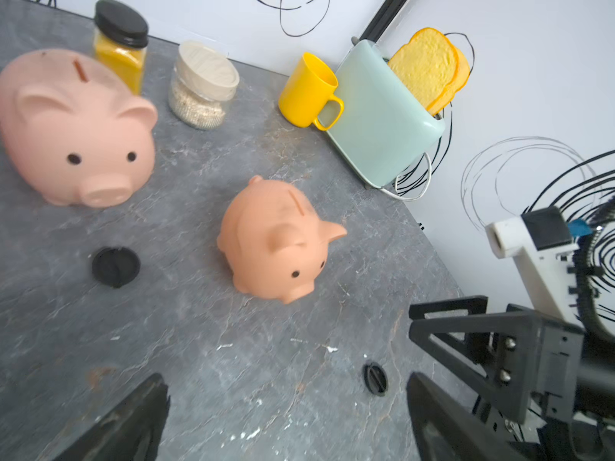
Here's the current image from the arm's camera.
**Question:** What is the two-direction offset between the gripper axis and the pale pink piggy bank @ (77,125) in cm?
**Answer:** Left: 14.3 centimeters, up: 7.0 centimeters

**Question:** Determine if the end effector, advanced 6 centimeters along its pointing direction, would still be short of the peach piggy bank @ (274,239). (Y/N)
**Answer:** Y

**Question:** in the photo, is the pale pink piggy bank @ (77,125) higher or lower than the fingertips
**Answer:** Higher

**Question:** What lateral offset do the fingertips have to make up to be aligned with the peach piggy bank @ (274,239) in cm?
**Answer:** Left: 1.0 centimeters

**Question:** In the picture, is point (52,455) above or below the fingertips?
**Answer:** Below

